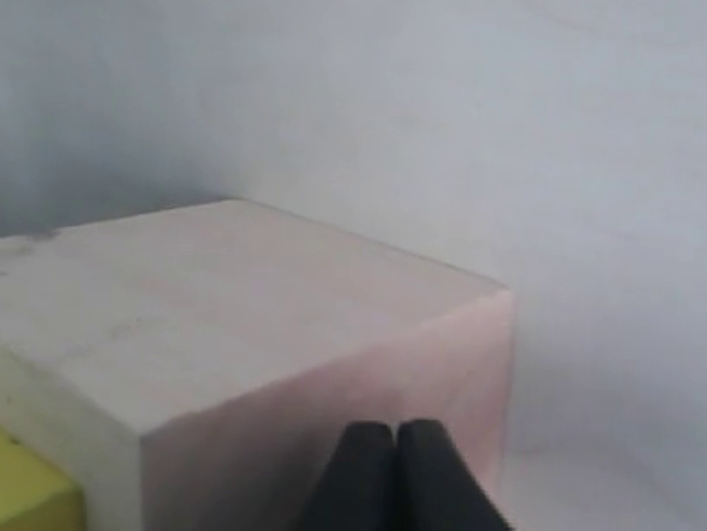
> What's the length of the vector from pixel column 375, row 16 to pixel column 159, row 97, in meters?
0.077 meters
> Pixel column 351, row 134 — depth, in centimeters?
17.4 centimeters
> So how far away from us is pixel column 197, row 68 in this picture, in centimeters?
20.6 centimeters
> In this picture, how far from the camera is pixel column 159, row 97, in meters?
0.219 meters
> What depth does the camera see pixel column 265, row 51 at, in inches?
7.4 inches
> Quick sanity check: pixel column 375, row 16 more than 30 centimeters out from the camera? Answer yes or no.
no
